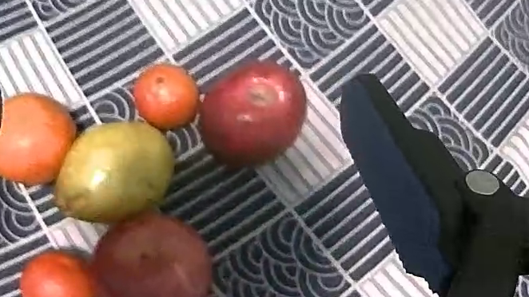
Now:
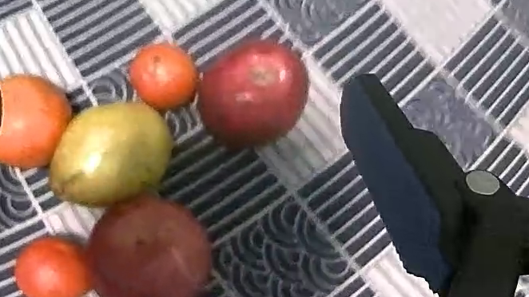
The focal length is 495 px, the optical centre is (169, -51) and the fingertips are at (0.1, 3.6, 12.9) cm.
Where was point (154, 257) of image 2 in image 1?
[157, 271]
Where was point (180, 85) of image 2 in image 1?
[182, 105]
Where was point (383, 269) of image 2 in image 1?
[378, 282]
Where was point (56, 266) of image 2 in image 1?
[60, 279]
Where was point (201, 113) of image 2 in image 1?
[202, 133]
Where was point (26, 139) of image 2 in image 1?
[32, 156]
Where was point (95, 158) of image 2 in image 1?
[99, 175]
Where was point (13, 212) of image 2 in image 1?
[17, 227]
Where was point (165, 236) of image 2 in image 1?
[167, 251]
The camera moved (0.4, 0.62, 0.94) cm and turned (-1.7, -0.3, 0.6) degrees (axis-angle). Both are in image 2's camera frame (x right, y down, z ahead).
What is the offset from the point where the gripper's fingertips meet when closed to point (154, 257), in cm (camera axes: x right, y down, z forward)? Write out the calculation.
In image 1: (157, 271)
Lens distortion: too large to triangulate
Depth by eye ≈ 21.6 cm
Right of the camera ≈ -0.8 cm
Down from the camera ≈ 15.6 cm
Offset = (right, down, depth) − fingertips = (-0.8, 15.6, 21.6) − (0.1, 3.6, 12.9) = (-0.9, 12.0, 8.7) cm
Is that point where the fingertips would close? no
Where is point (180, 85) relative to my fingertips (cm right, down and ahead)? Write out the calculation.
In image 1: (182, 105)
Lens distortion: small
Corrected for the turn = (182, 105) rotated by (1.7, 0.3, -0.6) degrees = (186, 89)
Parallax in x = 186 − 180 = 6 px, too small to triangulate
Depth by eye ≈ 30.7 cm
Right of the camera ≈ 0.7 cm
Down from the camera ≈ 8.6 cm
Offset = (right, down, depth) − fingertips = (0.7, 8.6, 30.7) − (0.1, 3.6, 12.9) = (0.6, 5.0, 17.8) cm
Is that point where the fingertips would close? no
